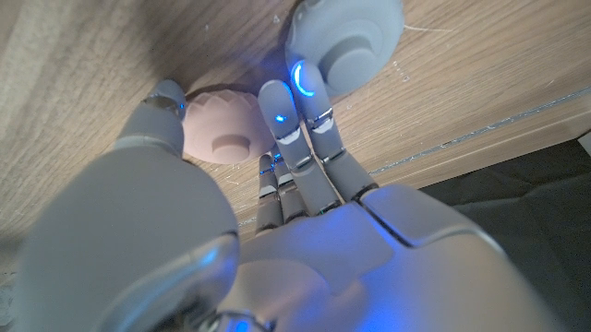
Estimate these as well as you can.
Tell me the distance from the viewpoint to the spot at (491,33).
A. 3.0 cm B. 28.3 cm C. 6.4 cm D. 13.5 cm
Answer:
D
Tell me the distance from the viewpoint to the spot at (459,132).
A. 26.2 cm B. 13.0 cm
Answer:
A
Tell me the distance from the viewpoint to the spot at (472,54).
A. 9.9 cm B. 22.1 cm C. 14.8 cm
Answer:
C
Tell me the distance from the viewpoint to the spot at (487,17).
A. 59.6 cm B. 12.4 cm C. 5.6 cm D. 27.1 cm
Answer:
B
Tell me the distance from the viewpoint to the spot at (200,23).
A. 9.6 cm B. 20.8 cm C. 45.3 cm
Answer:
A
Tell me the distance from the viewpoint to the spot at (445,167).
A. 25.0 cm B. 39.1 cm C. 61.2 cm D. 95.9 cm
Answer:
B
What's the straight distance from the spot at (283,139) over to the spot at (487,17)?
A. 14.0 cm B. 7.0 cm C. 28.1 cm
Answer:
A
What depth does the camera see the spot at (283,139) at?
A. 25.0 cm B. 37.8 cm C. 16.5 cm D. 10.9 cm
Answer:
D
